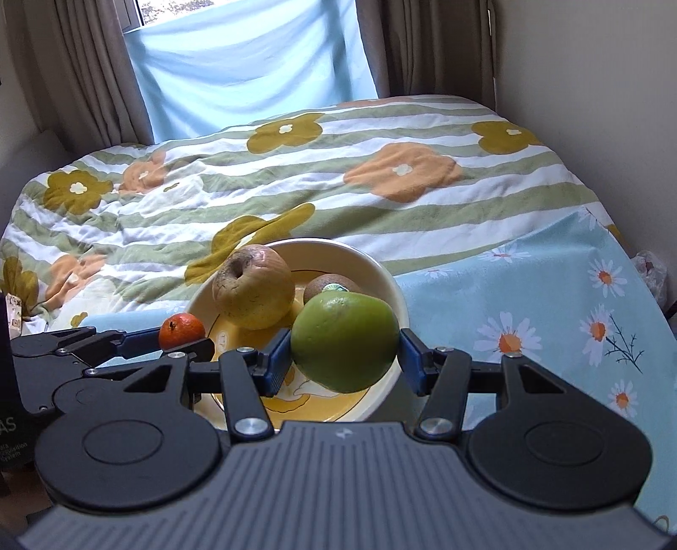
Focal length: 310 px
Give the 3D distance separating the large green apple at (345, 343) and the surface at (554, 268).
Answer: about 274 mm
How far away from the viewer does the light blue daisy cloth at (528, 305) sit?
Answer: about 257 mm
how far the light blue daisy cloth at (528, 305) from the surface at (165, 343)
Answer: about 312 mm
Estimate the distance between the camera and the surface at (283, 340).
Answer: about 124 mm
